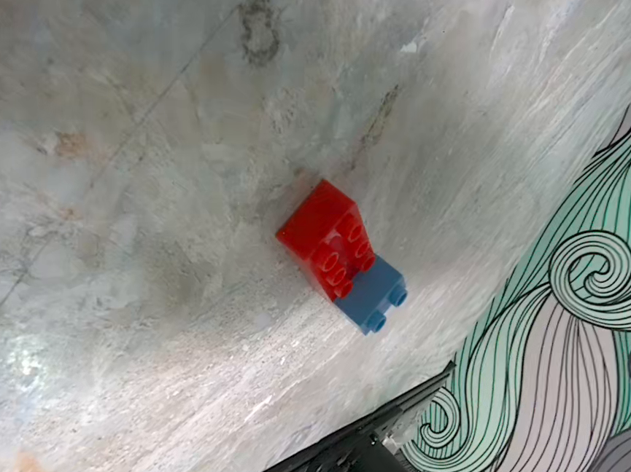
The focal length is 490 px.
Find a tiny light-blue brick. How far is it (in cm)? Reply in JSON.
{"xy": [378, 285], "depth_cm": 23.4}
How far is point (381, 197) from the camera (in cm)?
25.9
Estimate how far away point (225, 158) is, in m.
0.161
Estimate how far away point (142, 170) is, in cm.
14.0
